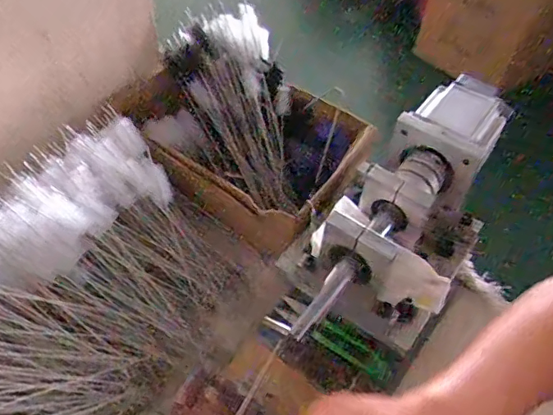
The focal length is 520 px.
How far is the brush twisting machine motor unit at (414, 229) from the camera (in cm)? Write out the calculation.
Endpoints: (473, 77), (351, 321)
Actual size ≈ 26.4 cm
Apparent size = √((473 − 351)² + (321 − 77)²) = 273 px
Distance from the camera = focal length × actual size ÷ apparent size = 520 × 26.4 ÷ 273 = 50.3 cm
